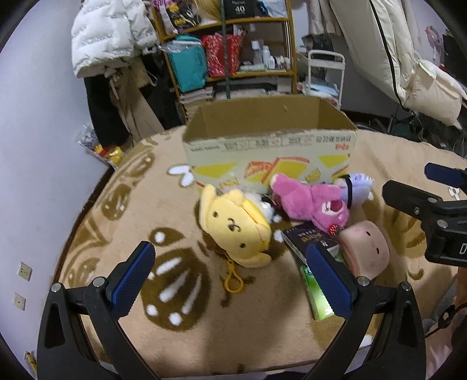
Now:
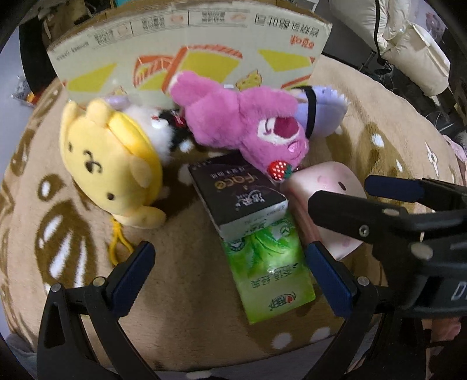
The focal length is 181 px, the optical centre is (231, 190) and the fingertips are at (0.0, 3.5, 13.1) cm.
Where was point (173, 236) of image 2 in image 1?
[272, 272]
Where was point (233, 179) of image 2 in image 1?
[310, 236]
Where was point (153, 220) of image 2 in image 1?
[266, 261]
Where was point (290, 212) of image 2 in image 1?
[340, 252]
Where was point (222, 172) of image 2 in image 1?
[304, 233]
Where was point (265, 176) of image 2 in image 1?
[326, 234]
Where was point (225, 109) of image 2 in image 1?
[305, 198]
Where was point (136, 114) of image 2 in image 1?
[252, 198]
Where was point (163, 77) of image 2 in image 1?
[263, 174]
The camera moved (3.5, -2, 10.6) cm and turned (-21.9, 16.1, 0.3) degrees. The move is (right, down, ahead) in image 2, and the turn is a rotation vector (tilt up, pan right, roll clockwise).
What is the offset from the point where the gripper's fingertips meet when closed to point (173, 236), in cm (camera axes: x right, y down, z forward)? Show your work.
In image 1: (272, 272)
Lens distortion: too large to triangulate
Depth ≈ 13.6 cm
Right of the camera ≈ -4.6 cm
Down from the camera ≈ 3.7 cm
From the fingertips = (right, down, depth) − fingertips = (-4.6, 3.7, 13.6) − (0.0, 3.5, 13.1) = (-4.6, 0.2, 0.5) cm
Would the fingertips close on that exact spot? maybe
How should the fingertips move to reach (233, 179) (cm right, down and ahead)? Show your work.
In image 1: (310, 236)
Lens distortion: too large to triangulate
Depth ≈ 11.9 cm
Right of the camera = (x − centre x) × depth / focal length = (233 − 231) × 11.9 / 181 = 0.1 cm
Down from the camera = (y − centre y) × depth / focal length = (179 − 190) × 11.9 / 181 = -0.7 cm
From the fingertips = (right, down, depth) − fingertips = (0.1, -0.7, 11.9) − (0.0, 3.5, 13.1) = (0.1, -4.2, -1.2) cm
Would the fingertips close on that exact spot? no
